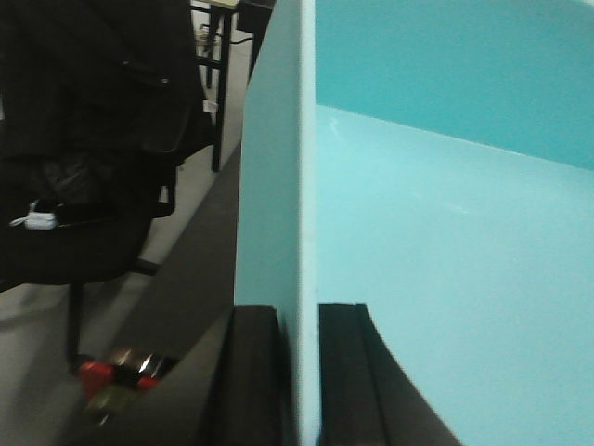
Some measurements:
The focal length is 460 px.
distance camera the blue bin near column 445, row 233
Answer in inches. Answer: 9.4 inches.
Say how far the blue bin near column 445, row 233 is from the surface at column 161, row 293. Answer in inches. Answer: 16.8 inches.
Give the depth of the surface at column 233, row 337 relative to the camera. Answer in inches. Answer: 3.9 inches.
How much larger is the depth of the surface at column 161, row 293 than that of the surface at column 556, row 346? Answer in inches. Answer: 13.5 inches.
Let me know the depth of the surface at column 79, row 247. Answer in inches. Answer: 42.1 inches.
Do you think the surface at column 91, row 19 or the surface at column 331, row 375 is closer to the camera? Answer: The surface at column 331, row 375.
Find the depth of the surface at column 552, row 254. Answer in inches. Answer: 10.1 inches.
